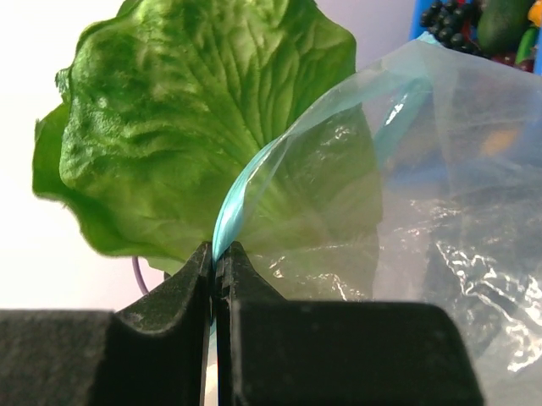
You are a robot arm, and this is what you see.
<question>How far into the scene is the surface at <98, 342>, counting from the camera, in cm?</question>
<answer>3.5 centimeters</answer>
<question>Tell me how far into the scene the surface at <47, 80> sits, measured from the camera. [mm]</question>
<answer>666 millimeters</answer>
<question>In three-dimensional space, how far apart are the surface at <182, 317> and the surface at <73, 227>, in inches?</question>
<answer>27.6 inches</answer>
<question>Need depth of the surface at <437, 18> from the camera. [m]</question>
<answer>0.575 meters</answer>
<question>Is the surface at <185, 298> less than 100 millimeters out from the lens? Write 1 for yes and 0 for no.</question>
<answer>1</answer>
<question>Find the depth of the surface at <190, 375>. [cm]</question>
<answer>7.4 centimeters</answer>
